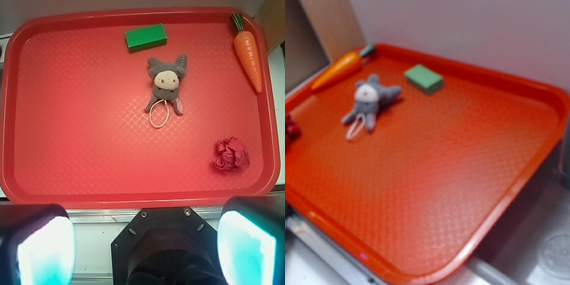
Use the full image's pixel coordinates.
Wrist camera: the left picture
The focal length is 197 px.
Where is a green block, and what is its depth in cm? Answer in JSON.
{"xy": [145, 37], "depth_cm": 29.4}
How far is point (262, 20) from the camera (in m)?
0.274
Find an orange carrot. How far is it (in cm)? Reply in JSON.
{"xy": [248, 53], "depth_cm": 27.6}
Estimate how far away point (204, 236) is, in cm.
25.2
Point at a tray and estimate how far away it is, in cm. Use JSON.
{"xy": [77, 136], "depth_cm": 29.3}
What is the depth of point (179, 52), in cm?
30.0
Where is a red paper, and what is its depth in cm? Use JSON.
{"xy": [231, 154], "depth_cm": 24.6}
